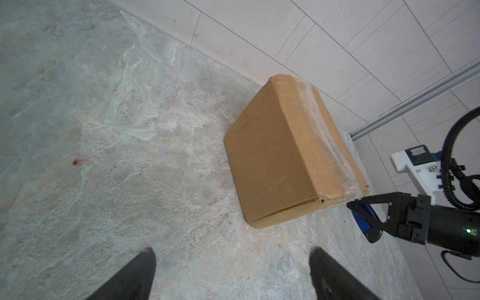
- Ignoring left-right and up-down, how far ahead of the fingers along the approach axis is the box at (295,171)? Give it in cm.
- 11.6 centimetres
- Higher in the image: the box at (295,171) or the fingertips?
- the box at (295,171)
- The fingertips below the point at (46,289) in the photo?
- no
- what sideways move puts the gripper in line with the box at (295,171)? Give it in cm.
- 8.1 centimetres to the right
